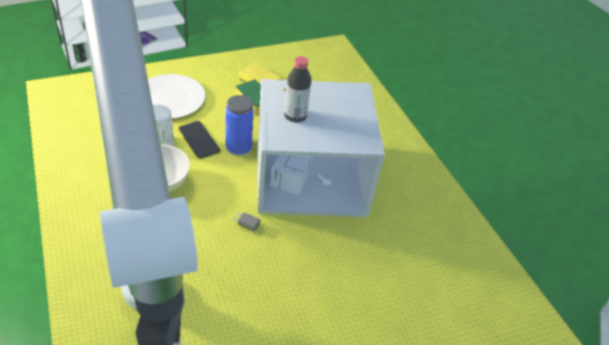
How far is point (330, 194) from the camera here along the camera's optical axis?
1536 mm

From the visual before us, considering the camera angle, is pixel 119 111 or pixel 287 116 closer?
pixel 119 111

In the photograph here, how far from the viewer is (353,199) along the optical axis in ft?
5.020

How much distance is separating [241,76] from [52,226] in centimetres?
73.9

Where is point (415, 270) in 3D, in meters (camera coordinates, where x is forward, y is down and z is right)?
(1.408, 0.220, 0.248)

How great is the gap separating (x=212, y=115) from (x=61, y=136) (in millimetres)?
418

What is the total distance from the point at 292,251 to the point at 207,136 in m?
0.440

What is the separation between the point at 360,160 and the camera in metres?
1.580

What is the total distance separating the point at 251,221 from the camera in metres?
1.430

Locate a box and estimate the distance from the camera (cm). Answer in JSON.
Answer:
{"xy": [291, 173], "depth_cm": 148.7}

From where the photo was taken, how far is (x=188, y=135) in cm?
164.8

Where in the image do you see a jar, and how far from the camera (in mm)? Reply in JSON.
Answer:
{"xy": [239, 124], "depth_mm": 1543}

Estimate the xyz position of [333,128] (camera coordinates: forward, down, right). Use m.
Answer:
(1.414, -0.100, 0.065)

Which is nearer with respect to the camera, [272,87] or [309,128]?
[309,128]

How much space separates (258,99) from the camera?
5.703 ft

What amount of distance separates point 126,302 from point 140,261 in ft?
2.267

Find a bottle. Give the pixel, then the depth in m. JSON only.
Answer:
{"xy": [298, 91], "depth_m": 1.354}

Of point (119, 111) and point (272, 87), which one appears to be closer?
point (119, 111)

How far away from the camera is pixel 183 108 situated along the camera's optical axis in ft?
5.685

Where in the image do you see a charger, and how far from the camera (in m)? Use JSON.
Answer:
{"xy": [248, 221], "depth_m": 1.429}

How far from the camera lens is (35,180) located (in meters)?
2.477
